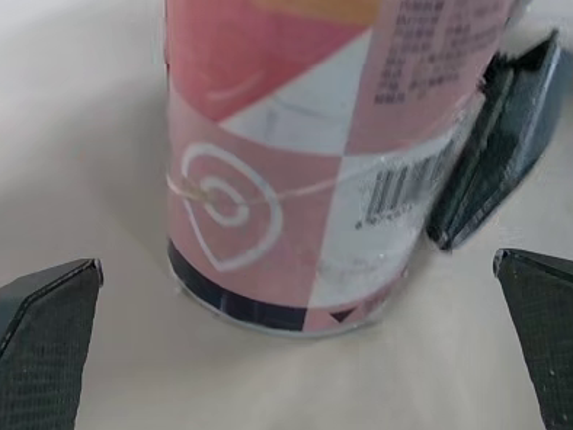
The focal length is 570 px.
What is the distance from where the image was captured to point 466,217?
14.5 cm

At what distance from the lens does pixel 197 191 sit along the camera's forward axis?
117mm

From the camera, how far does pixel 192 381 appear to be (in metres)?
0.121

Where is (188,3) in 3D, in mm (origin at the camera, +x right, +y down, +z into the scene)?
(-16, -35, 94)

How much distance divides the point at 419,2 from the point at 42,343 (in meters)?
0.072

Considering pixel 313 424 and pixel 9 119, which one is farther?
pixel 9 119

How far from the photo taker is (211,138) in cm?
10.6

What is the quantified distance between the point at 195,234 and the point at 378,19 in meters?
0.063

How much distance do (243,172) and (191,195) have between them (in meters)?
0.018

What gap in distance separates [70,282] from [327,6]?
0.191ft

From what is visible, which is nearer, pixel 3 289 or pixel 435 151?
pixel 3 289

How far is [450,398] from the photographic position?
0.123 m

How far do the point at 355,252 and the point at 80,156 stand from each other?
0.098 m

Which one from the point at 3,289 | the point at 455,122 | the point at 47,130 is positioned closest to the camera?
the point at 3,289

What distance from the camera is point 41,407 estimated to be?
0.074m

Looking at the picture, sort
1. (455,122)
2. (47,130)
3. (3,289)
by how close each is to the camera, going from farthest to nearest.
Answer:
1. (47,130)
2. (455,122)
3. (3,289)

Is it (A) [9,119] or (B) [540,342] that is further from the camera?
(A) [9,119]

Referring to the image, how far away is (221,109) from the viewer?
10.1 cm

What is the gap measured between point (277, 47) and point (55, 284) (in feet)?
0.163

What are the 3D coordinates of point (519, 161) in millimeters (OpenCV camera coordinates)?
(58, -13, 145)

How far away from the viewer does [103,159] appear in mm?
175

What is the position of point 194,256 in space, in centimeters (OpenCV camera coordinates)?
(-2.1, 1.0, 13.1)

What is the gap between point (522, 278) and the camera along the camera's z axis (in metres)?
0.098
